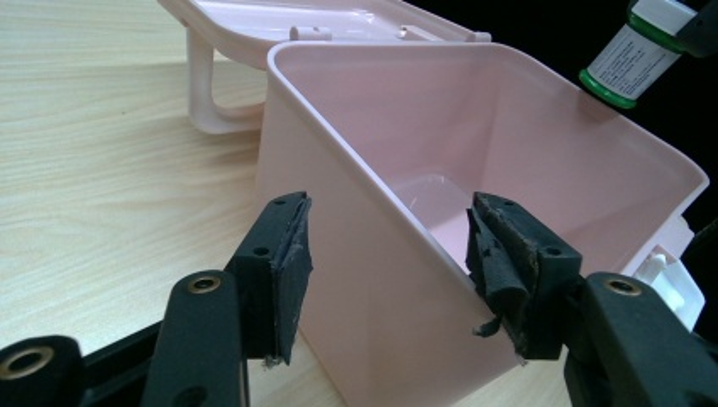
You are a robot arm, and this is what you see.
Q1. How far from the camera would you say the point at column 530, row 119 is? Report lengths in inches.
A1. Close to 11.1 inches.

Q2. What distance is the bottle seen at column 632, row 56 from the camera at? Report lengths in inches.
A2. It's about 8.4 inches away.

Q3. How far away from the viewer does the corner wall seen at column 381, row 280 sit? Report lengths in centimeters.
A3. Maybe 11.6 centimeters.

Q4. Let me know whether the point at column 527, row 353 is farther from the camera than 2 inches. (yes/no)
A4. Yes

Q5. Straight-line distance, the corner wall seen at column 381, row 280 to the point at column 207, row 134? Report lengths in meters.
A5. approx 0.238 meters

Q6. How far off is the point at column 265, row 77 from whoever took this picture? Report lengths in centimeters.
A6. It's about 39.1 centimeters away.

